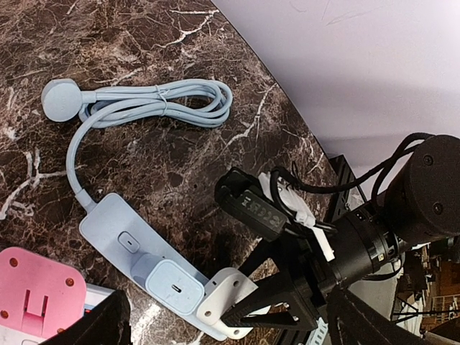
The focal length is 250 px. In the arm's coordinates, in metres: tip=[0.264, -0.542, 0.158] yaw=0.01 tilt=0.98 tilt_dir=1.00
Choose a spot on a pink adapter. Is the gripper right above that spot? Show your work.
Pink adapter: at (42, 290)
Spot straight below the gripper: (160, 287)
Error right in the image ≈ -0.075 m
Error up in the image ≈ -0.009 m
Image right, in the arm's axes = (cos(yaw), sin(yaw)) = (cos(0.01), sin(0.01)) = (1.000, 0.010)
Image up, in the arm's axes = (-sin(yaw), cos(yaw)) = (-0.010, 1.000)
Move = error right × image right + error up × image up = -0.075 × (1.000, 0.010) + (-0.009) × (-0.010, 1.000) = (-0.075, -0.010) m
New position = tip + move = (0.264, -0.542) + (-0.075, -0.010) = (0.189, -0.552) m
Length of the move = √((-0.075)² + (-0.010)²) = 0.076 m
Lined up (within 0.02 m)? 0.076 ≥ 0.02, so no
